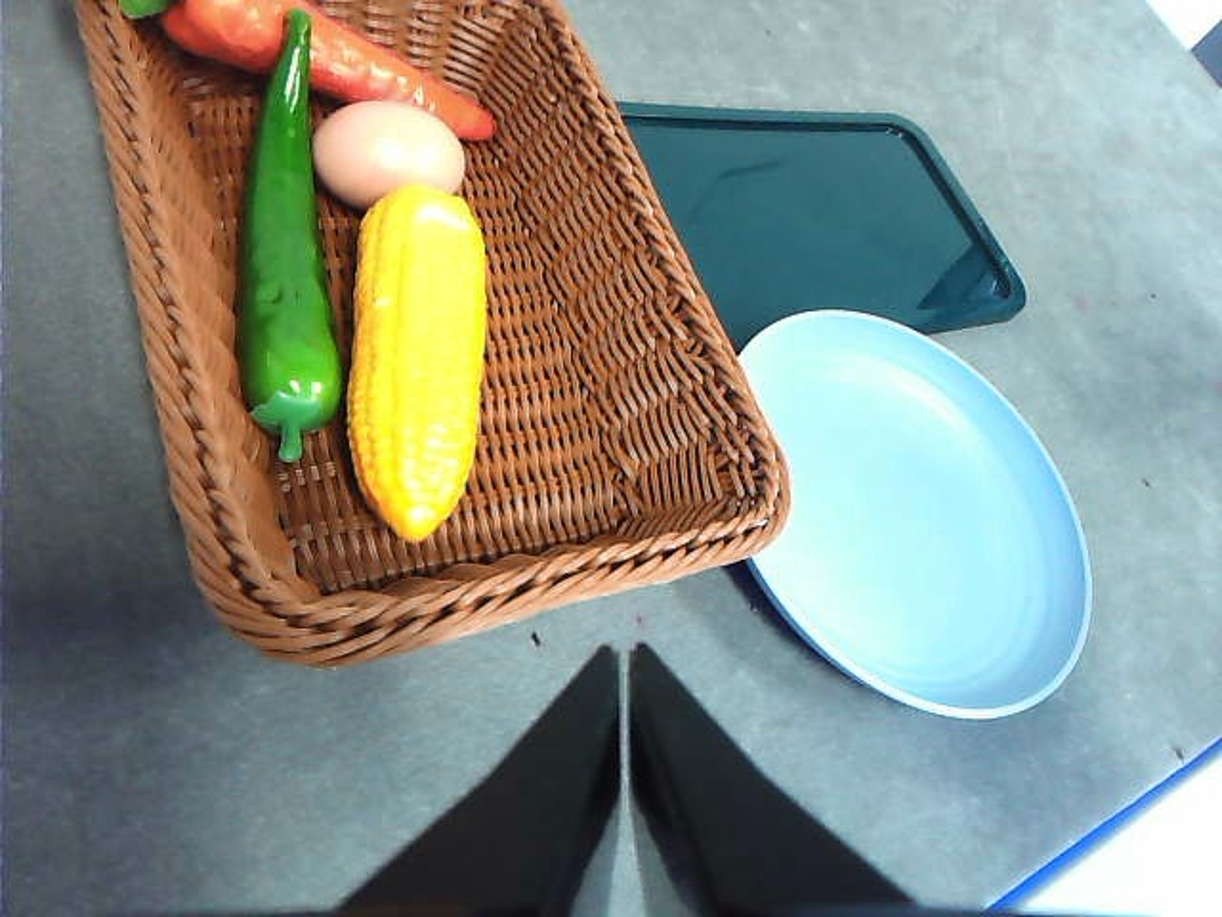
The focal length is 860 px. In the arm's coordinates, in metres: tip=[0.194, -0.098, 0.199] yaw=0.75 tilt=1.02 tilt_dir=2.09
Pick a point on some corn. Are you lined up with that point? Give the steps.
Corn: pixel (417, 356)
Where the gripper would land if it went straight down: (417, 889)
Gap right in the image ≈ -0.031 m
Gap up in the image ≈ 0.149 m
Image right, in the arm's axes = (cos(yaw), sin(yaw)) = (cos(0.75), sin(0.75)) = (0.732, 0.682)
Image up, in the arm's axes = (-sin(yaw), cos(yaw)) = (-0.682, 0.732)
Move = gap right × image right + gap up × image up = -0.031 × (0.732, 0.682) + 0.149 × (-0.682, 0.732) = (-0.124, 0.088) m
New position = tip + move = (0.194, -0.098) + (-0.124, 0.088) = (0.070, -0.010) m
Distance to move = √((-0.124)² + 0.088²) = 0.152 m
Lined up (within 0.02 m)? 0.152 ≥ 0.02, so no
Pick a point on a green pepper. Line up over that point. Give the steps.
Green pepper: pixel (283, 287)
Where the gripper would land if it went straight down: (417, 889)
Gap right in the image ≈ -0.078 m
Gap up in the image ≈ 0.176 m
Image right, in the arm's axes = (cos(yaw), sin(yaw)) = (cos(0.75), sin(0.75)) = (0.732, 0.682)
Image up, in the arm's axes = (-sin(yaw), cos(yaw)) = (-0.682, 0.732)
Move = gap right × image right + gap up × image up = -0.078 × (0.732, 0.682) + 0.176 × (-0.682, 0.732) = (-0.177, 0.076) m
New position = tip + move = (0.194, -0.098) + (-0.177, 0.076) = (0.017, -0.022) m
Distance to move = √((-0.177)² + 0.076²) = 0.193 m
Lined up to begin with (within 0.02 m)? 0.193 ≥ 0.02, so no
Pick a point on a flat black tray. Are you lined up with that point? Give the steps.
Flat black tray: pixel (821, 213)
Where the gripper would land if it went straight down: (417, 889)
Gap right in the image ≈ 0.187 m
Gap up in the image ≈ 0.372 m
Image right, in the arm's axes = (cos(yaw), sin(yaw)) = (cos(0.75), sin(0.75)) = (0.732, 0.682)
Image up, in the arm's axes = (-sin(yaw), cos(yaw)) = (-0.682, 0.732)
Move = gap right × image right + gap up × image up = 0.187 × (0.732, 0.682) + 0.372 × (-0.682, 0.732) = (-0.117, 0.400) m
New position = tip + move = (0.194, -0.098) + (-0.117, 0.400) = (0.077, 0.302) m
Distance to move = √((-0.117)² + 0.400²) = 0.417 m
Lined up (within 0.02 m)? 0.417 ≥ 0.02, so no
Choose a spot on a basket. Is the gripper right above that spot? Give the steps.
Basket: pixel (631, 409)
Where the gripper would land if it went straight down: (417, 889)
Gap right in the image ≈ 0.058 m
Gap up in the image ≈ 0.175 m
Image right, in the arm's axes = (cos(yaw), sin(yaw)) = (cos(0.75), sin(0.75)) = (0.732, 0.682)
Image up, in the arm's axes = (-sin(yaw), cos(yaw)) = (-0.682, 0.732)
Move = gap right × image right + gap up × image up = 0.058 × (0.732, 0.682) + 0.175 × (-0.682, 0.732) = (-0.077, 0.168) m
New position = tip + move = (0.194, -0.098) + (-0.077, 0.168) = (0.117, 0.070) m
Distance to move = √((-0.077)² + 0.168²) = 0.185 m
Lined up (within 0.02 m)? 0.185 ≥ 0.02, so no
